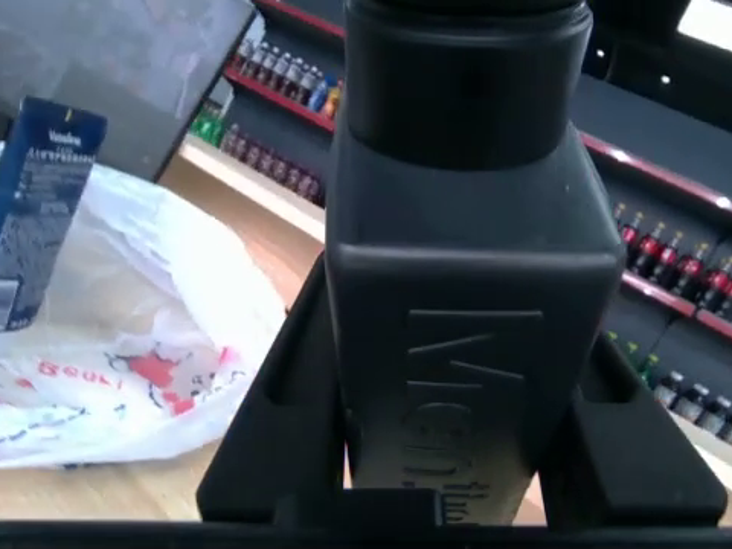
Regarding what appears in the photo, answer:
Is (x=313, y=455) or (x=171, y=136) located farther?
(x=171, y=136)

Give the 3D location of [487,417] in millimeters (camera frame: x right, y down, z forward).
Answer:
(18, 22, 74)

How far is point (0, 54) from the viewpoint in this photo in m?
0.66

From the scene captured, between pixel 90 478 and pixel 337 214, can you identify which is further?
pixel 90 478

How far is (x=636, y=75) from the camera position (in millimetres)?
2306

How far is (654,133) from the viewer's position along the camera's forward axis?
7.450 ft

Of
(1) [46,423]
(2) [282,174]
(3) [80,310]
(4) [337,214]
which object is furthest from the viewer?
(2) [282,174]

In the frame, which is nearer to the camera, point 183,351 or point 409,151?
point 409,151

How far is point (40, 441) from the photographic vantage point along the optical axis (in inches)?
11.78

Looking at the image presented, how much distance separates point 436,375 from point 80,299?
502 millimetres

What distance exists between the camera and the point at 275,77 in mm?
2165

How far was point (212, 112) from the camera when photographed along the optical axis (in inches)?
87.31

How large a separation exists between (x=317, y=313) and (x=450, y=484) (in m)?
0.04

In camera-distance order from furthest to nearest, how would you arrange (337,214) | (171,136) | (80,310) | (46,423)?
1. (171,136)
2. (80,310)
3. (46,423)
4. (337,214)

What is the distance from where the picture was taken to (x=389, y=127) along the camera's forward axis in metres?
0.06

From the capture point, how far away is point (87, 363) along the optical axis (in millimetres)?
430

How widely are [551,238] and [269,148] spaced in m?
2.19

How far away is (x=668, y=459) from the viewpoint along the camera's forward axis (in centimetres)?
6.6

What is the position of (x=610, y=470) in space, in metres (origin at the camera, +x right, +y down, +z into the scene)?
(0.033, 0.027, 0.065)

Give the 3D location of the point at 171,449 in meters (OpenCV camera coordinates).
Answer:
(-0.134, 0.121, 0.351)

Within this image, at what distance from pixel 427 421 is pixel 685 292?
225.9cm

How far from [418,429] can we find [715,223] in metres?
2.48

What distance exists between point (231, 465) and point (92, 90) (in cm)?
72.7
